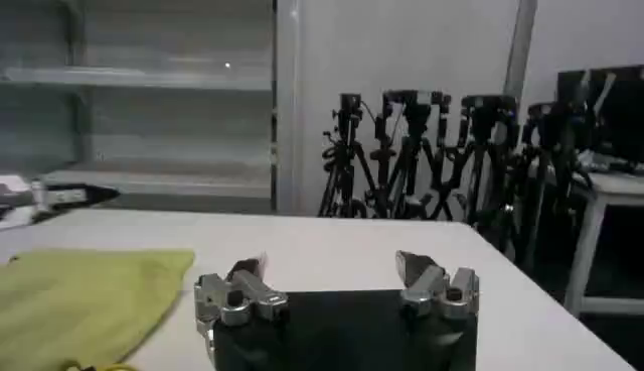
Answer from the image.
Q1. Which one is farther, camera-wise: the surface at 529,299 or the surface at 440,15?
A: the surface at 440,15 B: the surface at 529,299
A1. A: the surface at 440,15

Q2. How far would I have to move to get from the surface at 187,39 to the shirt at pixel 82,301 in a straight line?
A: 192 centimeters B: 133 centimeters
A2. B: 133 centimeters

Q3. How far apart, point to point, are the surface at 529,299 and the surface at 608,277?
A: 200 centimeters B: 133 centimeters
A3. B: 133 centimeters

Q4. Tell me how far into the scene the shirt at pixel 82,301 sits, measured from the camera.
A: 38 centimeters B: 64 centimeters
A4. A: 38 centimeters

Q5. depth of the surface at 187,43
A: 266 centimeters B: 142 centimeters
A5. B: 142 centimeters

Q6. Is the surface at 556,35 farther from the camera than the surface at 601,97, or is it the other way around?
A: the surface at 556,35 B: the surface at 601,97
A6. A: the surface at 556,35

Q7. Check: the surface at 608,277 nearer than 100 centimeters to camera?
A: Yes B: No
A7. B: No

